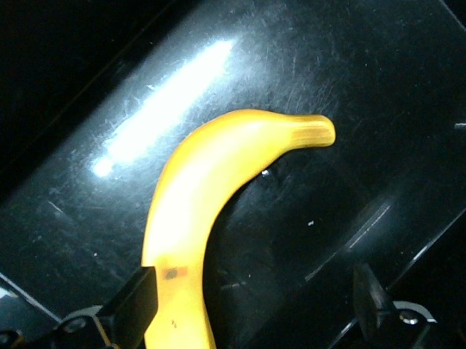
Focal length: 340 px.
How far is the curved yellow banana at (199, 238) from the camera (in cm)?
16.9
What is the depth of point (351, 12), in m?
0.20
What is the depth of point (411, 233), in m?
0.21
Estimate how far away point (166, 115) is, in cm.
19.3
